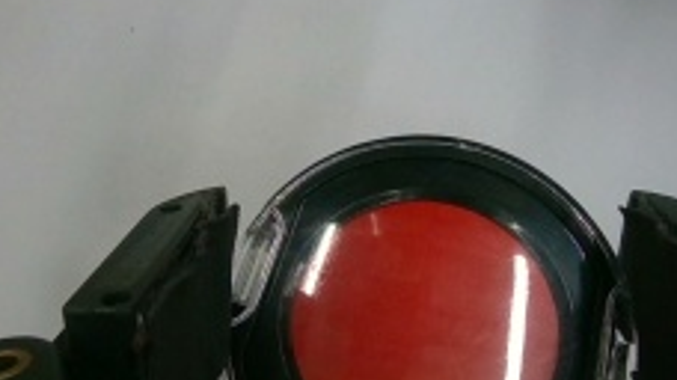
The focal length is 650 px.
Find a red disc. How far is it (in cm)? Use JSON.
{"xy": [423, 310], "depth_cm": 8.2}
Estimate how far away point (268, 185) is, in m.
0.191
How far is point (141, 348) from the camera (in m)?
0.066
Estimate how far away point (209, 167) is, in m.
0.193
